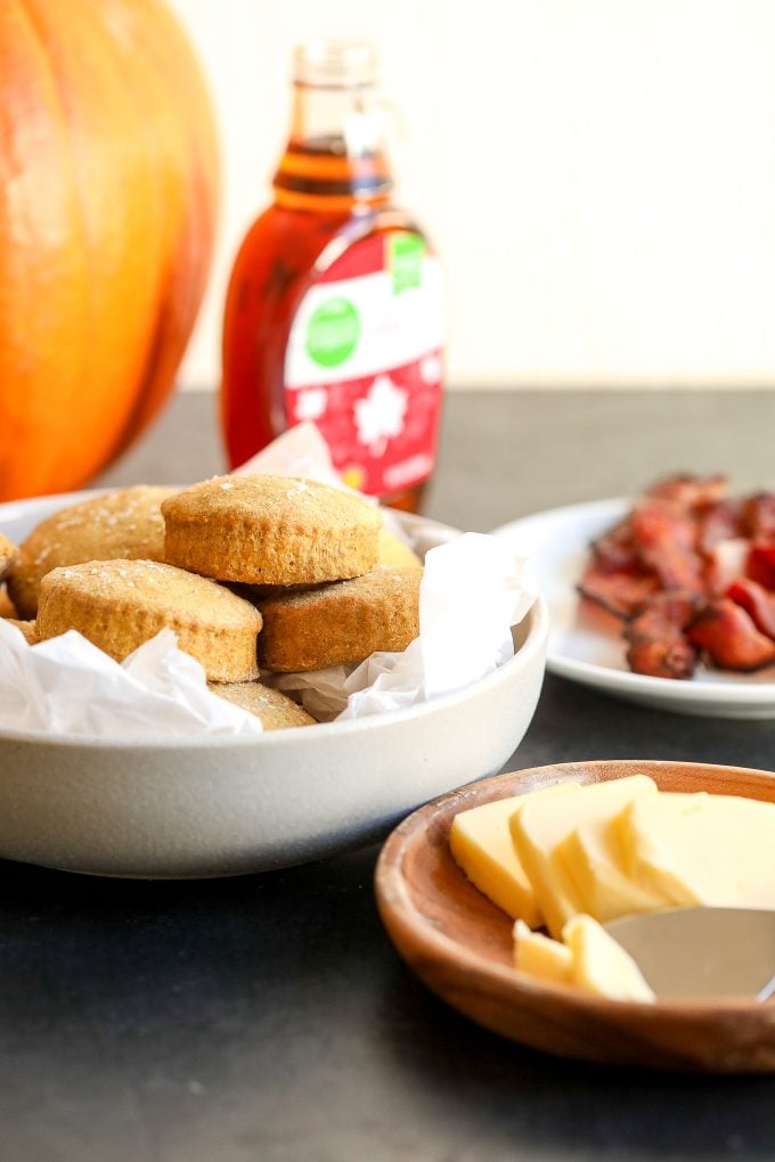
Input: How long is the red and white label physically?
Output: 10.3 cm.
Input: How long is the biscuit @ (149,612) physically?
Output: 6.4 cm.
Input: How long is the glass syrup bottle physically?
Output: 17.5 cm.
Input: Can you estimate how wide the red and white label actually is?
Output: 6.1 cm.
